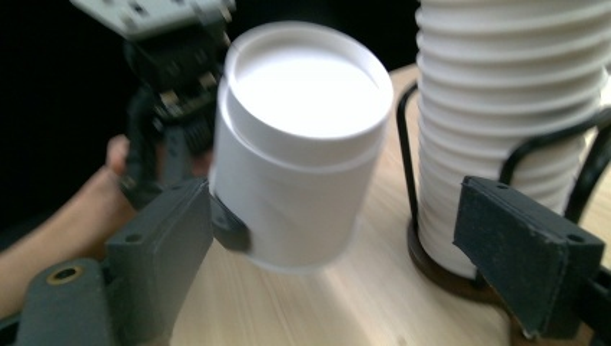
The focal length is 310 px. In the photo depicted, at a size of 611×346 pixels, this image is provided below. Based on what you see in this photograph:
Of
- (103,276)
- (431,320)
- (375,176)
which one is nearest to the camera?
(103,276)

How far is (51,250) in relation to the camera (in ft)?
0.85

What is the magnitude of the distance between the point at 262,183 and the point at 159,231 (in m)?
0.05

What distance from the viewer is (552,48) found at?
0.12m

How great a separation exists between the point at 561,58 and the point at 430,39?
5.5 cm

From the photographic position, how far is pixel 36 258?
0.26 metres

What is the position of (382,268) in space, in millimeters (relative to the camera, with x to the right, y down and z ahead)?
(63, 76, 250)

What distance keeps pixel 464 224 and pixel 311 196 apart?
51 mm

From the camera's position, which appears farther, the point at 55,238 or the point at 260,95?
the point at 55,238

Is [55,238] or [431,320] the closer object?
[431,320]

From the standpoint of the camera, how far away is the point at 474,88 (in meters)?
0.15

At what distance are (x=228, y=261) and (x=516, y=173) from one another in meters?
0.24

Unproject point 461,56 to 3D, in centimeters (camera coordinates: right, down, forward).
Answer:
(7.1, -5.3, 14.1)

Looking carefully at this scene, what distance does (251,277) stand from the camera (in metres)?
0.27

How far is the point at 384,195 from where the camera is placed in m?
0.32

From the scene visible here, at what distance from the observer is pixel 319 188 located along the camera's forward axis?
0.11 metres

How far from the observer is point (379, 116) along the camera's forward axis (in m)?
0.11

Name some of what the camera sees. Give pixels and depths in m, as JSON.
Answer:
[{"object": "cup", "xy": [300, 144], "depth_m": 0.099}]
